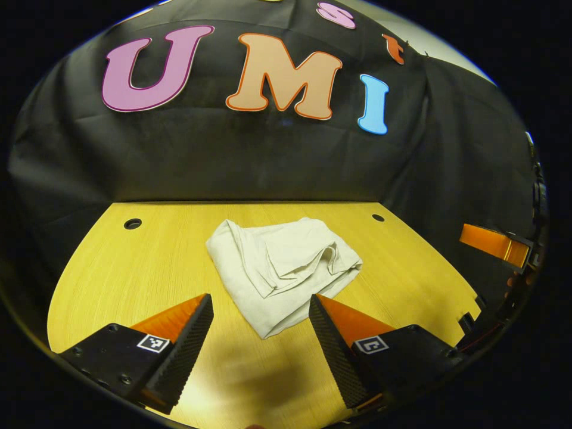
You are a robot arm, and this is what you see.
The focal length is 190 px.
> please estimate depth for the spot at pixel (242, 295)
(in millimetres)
263 mm
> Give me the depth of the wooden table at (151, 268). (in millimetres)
280 mm
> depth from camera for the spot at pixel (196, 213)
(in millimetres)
457 mm
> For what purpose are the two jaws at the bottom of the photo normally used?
They are normally used to grasp and hold objects.
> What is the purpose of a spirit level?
A spirit level is used to check whether a surface is perfectly horizontal or vertical.
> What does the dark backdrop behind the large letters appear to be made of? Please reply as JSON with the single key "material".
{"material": "fabric"}
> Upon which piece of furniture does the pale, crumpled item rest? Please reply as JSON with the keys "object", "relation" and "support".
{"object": "pale crumpled item", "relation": "on", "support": "table"}
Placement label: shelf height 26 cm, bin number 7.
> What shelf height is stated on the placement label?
The stated shelf height is 26 cm.
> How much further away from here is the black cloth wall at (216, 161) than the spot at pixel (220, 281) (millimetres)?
124 mm
